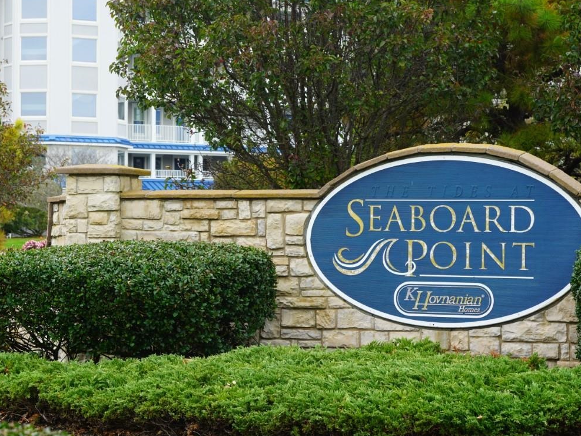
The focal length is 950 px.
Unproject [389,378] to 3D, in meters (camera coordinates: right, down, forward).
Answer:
(0.69, 1.11, 6.67)

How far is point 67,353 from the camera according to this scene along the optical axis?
8.11 m

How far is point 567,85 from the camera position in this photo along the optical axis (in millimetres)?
11341

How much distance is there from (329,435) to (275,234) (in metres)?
3.61

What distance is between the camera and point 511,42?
1379 cm

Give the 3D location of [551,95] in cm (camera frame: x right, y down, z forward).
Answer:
(306, -145, 1145)

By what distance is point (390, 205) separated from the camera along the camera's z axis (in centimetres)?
929

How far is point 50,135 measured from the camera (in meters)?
43.2

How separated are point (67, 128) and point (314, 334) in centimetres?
3659

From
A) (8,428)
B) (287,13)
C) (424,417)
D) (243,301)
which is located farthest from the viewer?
(287,13)

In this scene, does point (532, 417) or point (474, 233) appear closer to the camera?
point (532, 417)

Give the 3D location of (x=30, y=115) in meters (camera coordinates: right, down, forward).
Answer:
(-12.19, -4.79, 43.73)

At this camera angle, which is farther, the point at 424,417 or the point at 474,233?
the point at 474,233

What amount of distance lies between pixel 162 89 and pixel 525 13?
5.18m

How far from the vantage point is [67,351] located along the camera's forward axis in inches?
319

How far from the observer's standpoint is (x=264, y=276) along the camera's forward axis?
885 cm

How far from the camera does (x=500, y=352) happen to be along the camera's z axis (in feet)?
29.5

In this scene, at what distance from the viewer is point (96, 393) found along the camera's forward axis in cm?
647

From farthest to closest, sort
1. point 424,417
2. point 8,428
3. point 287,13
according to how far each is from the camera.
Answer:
point 287,13 > point 424,417 > point 8,428

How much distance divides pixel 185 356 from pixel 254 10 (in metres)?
5.60

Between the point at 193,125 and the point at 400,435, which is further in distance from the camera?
the point at 193,125

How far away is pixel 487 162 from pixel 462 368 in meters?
2.75

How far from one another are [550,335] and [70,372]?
4451 millimetres
